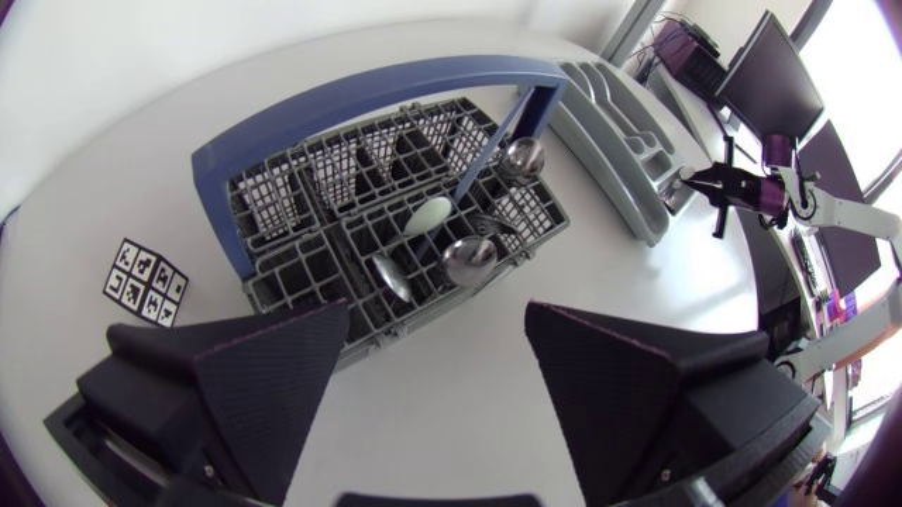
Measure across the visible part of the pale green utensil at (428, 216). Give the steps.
Actual size ~ 3.0 cm
Edges: (408, 237), (448, 197)
Apparent size = sqrt((448 - 408)**2 + (237 - 197)**2) = 57 px
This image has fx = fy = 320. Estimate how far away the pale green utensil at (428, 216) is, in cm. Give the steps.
Depth = focal length * actual size / apparent size = 320 * 3.0 / 57 = 16.8 cm
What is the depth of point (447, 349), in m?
0.281
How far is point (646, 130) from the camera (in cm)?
53.8
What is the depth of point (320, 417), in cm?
22.7
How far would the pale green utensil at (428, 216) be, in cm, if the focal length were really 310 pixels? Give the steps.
Depth = focal length * actual size / apparent size = 310 * 3.0 / 57 = 16.3 cm
